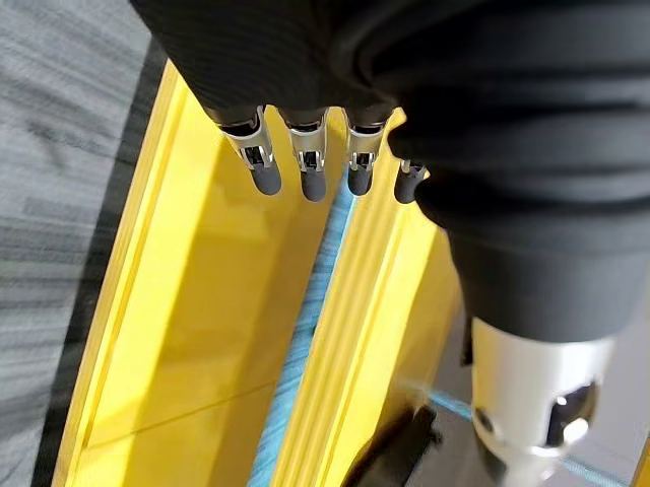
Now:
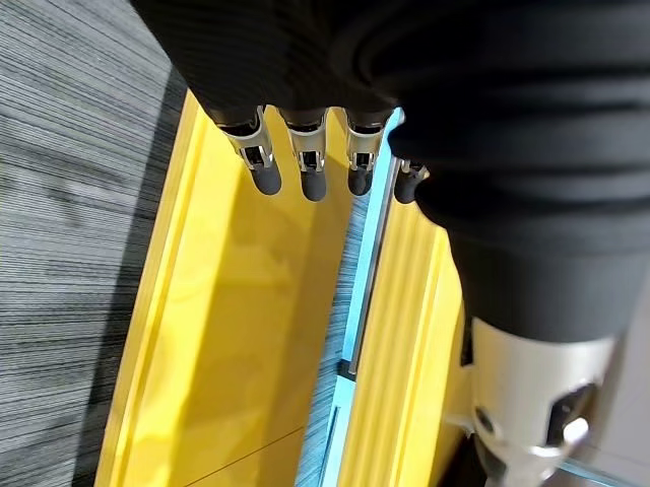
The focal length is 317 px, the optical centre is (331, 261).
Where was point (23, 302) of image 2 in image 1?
[1, 238]
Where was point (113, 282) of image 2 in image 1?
[92, 225]
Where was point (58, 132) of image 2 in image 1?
[40, 62]
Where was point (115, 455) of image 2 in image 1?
[89, 390]
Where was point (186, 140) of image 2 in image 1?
[173, 85]
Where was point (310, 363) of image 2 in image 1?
[286, 324]
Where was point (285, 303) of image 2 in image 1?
[266, 264]
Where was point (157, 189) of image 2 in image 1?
[140, 134]
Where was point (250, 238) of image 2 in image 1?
[234, 196]
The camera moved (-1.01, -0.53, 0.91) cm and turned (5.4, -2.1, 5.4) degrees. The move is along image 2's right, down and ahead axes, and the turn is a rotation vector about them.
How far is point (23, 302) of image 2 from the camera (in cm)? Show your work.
In image 1: (1, 238)
Lens distortion: small
With the camera's turn undone = (1, 238) rotated by (-5.4, 2.1, -5.4) degrees = (24, 298)
Parallax in y = 298 − 302 = -4 px, too small to triangulate
Depth ≈ 36.6 cm
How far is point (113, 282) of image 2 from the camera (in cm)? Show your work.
In image 1: (92, 225)
Lens distortion: small
With the camera's turn undone = (92, 225) rotated by (-5.4, 2.1, -5.4) degrees = (110, 277)
Parallax in y = 277 − 282 = -5 px, too small to triangulate
Depth ≈ 44.0 cm
